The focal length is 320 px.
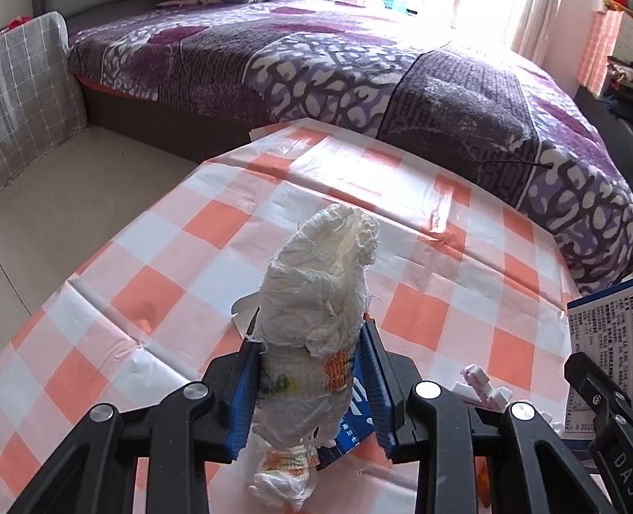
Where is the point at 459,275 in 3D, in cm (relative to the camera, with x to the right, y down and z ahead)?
(15.1, 2.0, 31.6)

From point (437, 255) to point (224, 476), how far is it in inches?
11.37

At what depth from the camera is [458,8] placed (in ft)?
5.416

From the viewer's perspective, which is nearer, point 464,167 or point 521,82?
point 464,167

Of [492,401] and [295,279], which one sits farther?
[492,401]

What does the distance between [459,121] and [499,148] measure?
0.254 ft

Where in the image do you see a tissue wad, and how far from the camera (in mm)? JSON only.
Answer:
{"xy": [319, 288], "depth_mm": 95}

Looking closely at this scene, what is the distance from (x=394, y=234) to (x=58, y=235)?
2.548ft

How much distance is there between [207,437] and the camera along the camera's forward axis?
0.064 metres

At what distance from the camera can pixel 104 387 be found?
205 mm

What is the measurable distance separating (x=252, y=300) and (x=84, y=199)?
0.746 meters

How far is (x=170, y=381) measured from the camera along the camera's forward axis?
22.2cm

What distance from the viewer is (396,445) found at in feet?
0.206

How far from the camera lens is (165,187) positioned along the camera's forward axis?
75.7cm

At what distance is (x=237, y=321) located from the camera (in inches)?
10.30

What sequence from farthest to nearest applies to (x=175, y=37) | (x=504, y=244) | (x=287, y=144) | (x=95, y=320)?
(x=175, y=37)
(x=287, y=144)
(x=504, y=244)
(x=95, y=320)

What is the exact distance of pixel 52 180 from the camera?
2.415ft

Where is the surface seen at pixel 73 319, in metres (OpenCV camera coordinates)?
(-0.227, 0.060, 0.235)
